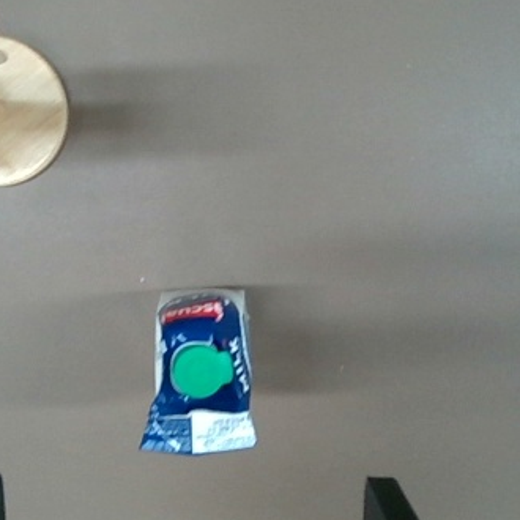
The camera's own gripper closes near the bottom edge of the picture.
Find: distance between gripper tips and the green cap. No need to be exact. 8 inches
